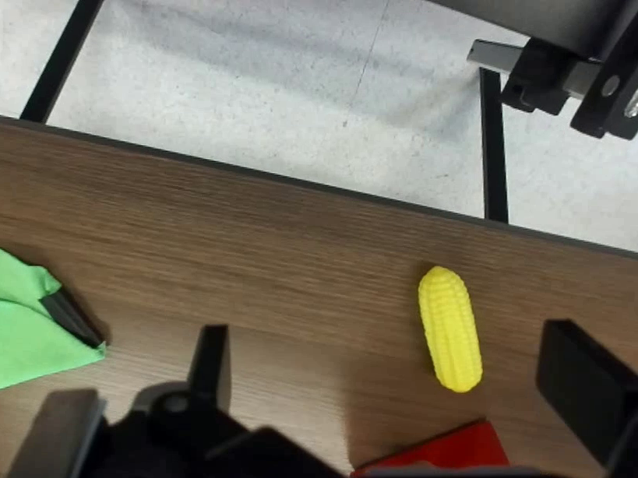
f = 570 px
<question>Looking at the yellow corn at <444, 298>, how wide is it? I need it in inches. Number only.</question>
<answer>1.2</answer>
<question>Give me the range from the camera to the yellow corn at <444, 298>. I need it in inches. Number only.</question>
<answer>14.3</answer>
